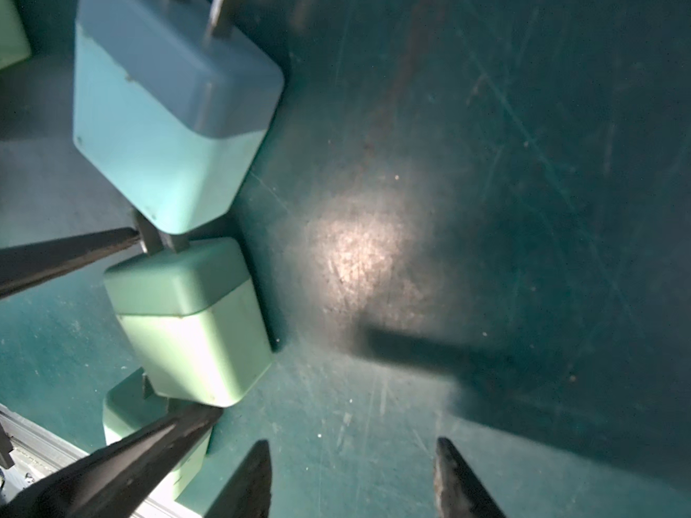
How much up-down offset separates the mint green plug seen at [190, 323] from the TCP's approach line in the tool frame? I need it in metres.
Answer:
up 0.030
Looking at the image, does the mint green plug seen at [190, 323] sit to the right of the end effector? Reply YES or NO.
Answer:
NO
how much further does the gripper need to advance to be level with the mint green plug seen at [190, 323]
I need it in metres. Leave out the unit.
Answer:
0.021
